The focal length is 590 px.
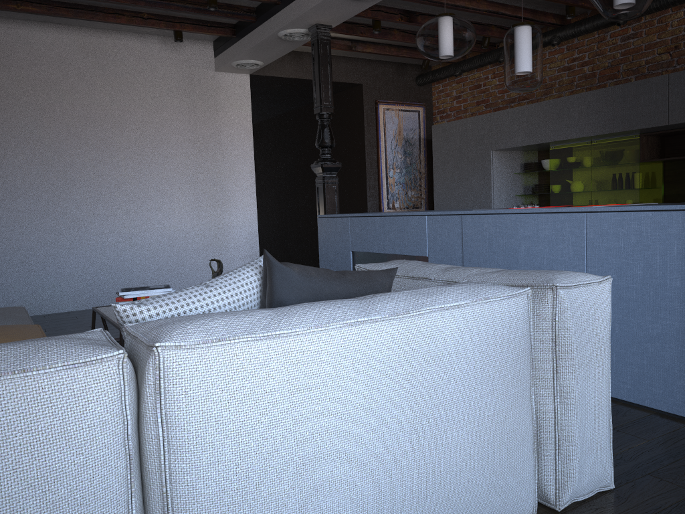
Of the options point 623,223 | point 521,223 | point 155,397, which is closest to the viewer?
point 155,397

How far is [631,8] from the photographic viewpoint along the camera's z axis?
2.52 m

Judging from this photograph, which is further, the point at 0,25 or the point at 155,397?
the point at 0,25

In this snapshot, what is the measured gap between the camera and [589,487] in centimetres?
173

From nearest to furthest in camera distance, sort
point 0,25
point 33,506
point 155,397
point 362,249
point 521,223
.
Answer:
1. point 33,506
2. point 155,397
3. point 521,223
4. point 362,249
5. point 0,25

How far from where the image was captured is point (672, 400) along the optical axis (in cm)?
235

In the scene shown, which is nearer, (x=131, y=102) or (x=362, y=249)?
(x=362, y=249)

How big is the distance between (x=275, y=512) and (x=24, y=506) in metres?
0.45

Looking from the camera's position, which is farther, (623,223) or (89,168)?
(89,168)

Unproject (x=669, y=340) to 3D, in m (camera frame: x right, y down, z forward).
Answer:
(1.29, 0.31, 2.35)

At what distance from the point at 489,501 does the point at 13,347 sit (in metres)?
1.16

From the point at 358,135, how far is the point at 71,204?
11.5ft

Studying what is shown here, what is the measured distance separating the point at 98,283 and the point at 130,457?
5.24 meters

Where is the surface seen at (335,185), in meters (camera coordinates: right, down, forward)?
(-0.06, -0.64, 5.01)

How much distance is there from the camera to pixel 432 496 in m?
1.39

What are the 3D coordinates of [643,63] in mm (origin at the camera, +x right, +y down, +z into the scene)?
(2754, -1809, 5434)

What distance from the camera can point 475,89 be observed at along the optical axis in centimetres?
727

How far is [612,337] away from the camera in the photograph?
2.56 meters

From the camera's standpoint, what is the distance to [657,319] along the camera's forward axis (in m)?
2.38

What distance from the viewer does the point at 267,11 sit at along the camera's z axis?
5170 mm

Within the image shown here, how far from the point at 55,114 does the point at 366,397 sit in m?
5.41

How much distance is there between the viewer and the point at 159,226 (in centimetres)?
618

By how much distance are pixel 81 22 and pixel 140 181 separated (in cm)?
155
